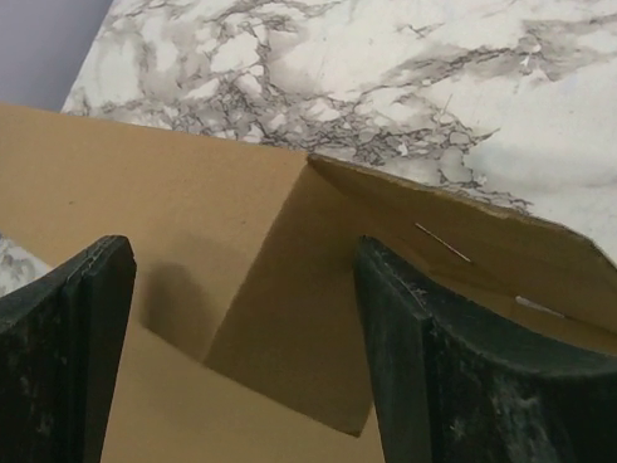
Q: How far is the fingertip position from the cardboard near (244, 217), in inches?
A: My estimate: 0.4 inches.
